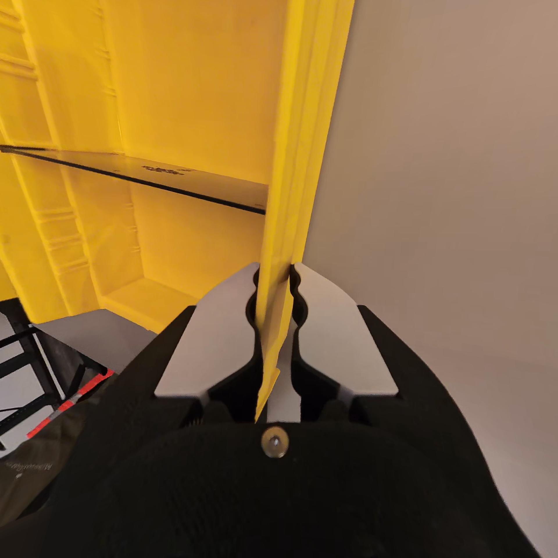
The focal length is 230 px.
Q1. In this image, is the surface at (131,291) over 310 millimetres away from the camera? (Y/N)
A1. N

Q2. which of the surface at (418,103) and the surface at (157,383) does the camera see from farther away
A2. the surface at (418,103)

Q3. Based on this photo, what's the distance between the surface at (555,280) and the surface at (169,305) in mm?
A3. approx. 280 millimetres

Q4. Distance from the surface at (347,356) to the surface at (150,89) in mm?
A4. approx. 226 millimetres

